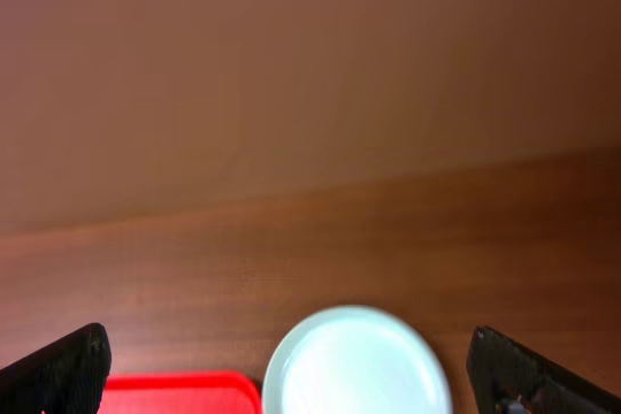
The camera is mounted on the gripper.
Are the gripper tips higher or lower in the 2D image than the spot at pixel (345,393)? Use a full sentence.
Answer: In the 2D image, the gripper tips appear higher than the spot at pixel (345,393).
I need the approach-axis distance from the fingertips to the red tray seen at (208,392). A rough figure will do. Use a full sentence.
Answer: Only counting the approach direction, the red tray seen at (208,392) is forward of the fingertip plane by 0.23m.
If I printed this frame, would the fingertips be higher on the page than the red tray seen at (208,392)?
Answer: Yes.
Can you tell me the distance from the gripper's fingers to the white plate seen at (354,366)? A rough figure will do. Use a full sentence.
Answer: Measured at the fingertips, my distance to the white plate seen at (354,366) is 0.36m.
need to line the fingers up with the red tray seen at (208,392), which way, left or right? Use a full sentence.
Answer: Measured against the claw, the red tray seen at (208,392) lies left.
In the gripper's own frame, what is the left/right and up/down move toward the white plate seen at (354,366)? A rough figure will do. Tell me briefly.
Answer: Go 0.07m to the right and 0.26m down.
